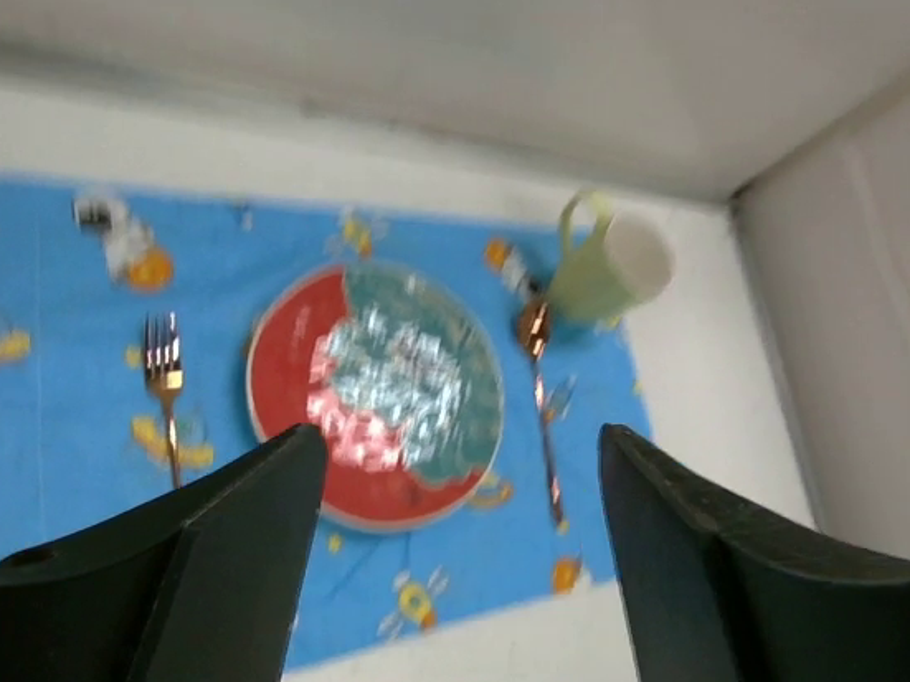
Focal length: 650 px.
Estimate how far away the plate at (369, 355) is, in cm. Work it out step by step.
Real span ≈ 21.6 cm
Edge pixels: (289, 288), (470, 496)
Apparent span = √((470 - 289)² + (496 - 288)²) = 276 px
Distance = focal length · real span / apparent span = 650 · 21.6 / 276 = 50.9 cm
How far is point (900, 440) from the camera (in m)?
0.742
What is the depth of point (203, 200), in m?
0.505
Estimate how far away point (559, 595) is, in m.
0.562
